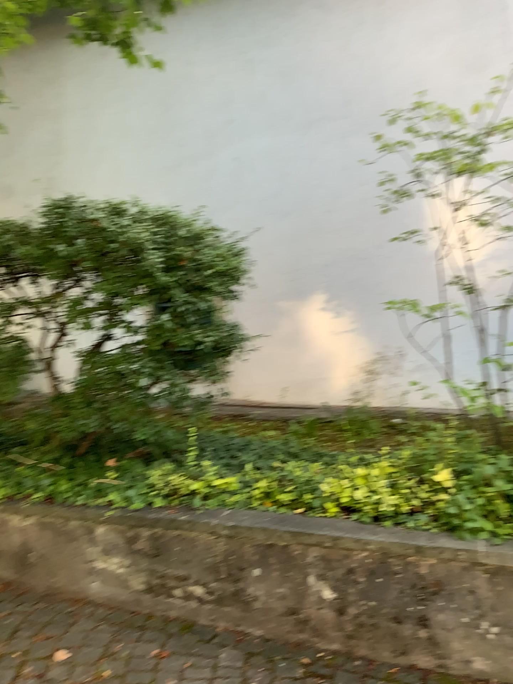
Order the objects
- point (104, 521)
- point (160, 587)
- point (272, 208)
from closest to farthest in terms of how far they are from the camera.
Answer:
1. point (160, 587)
2. point (104, 521)
3. point (272, 208)

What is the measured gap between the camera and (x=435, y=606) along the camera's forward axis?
2.10 m

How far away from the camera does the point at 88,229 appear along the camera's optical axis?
282cm

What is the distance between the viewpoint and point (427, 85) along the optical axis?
302 cm

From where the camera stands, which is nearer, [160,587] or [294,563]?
[294,563]

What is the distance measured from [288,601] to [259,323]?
1.40 meters

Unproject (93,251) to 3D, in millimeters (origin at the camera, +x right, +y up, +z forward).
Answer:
(-796, 410, 2791)

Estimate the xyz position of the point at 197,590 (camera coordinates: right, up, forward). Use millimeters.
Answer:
(-255, -1134, 2514)

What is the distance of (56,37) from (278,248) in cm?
220

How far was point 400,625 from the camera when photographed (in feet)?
7.05

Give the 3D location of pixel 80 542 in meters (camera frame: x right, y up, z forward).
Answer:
(-0.87, -1.03, 2.81)

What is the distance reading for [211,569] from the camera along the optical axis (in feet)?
8.20

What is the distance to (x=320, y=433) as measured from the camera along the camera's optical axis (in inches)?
141

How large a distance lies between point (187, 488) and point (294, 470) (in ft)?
1.70

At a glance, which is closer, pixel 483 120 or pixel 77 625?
pixel 77 625

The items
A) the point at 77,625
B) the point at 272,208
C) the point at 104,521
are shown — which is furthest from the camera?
the point at 272,208

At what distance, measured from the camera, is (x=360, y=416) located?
4.07 m

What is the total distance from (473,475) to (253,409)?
204cm

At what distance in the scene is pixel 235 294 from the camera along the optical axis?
285 cm

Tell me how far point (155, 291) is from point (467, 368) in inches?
111

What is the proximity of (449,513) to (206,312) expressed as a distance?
4.58 feet

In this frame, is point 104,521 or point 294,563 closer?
point 294,563

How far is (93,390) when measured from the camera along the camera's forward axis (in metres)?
3.21
